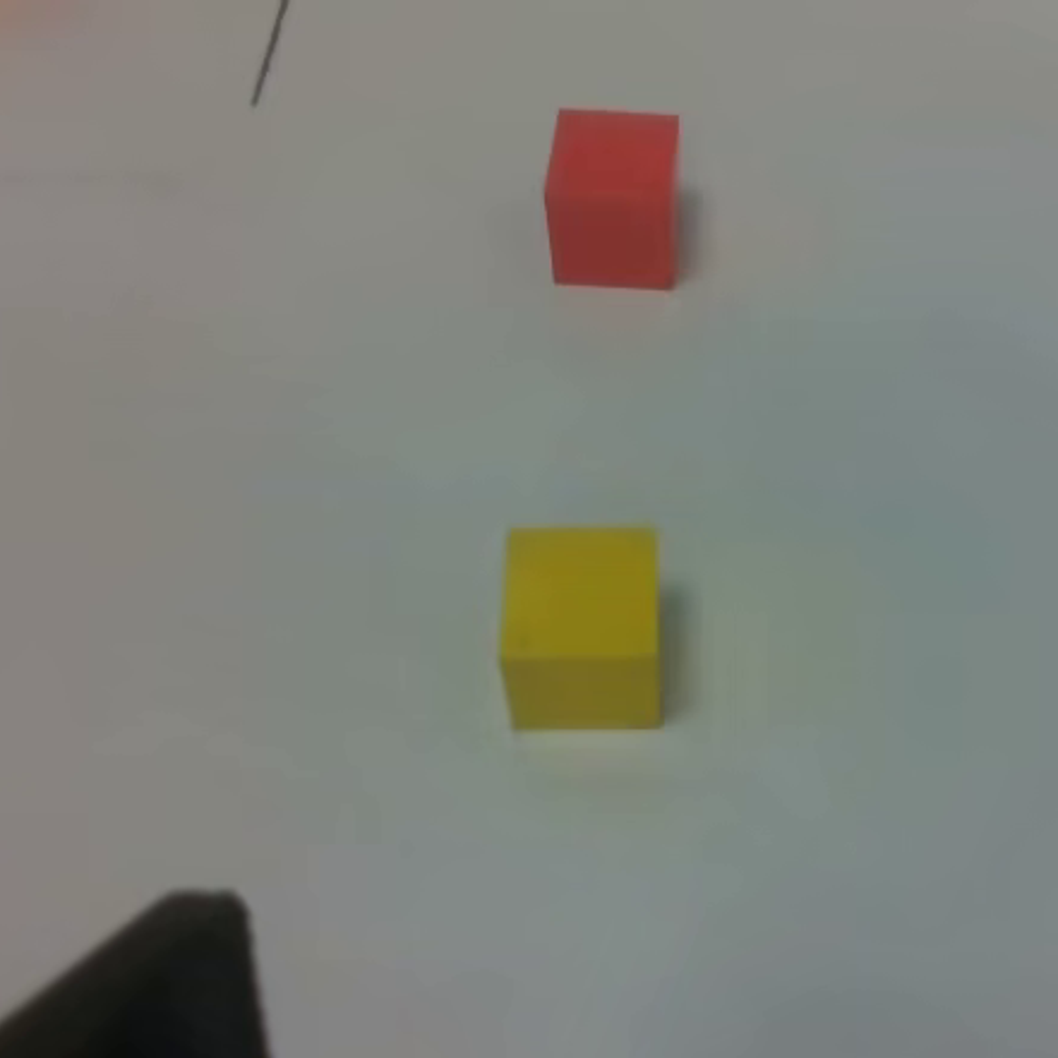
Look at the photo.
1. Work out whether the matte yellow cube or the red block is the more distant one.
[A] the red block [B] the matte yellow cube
A
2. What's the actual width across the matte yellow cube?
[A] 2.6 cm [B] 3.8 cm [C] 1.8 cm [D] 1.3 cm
B
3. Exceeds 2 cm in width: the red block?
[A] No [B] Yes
B
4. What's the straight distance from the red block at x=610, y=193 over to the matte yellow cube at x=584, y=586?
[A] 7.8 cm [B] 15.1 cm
B
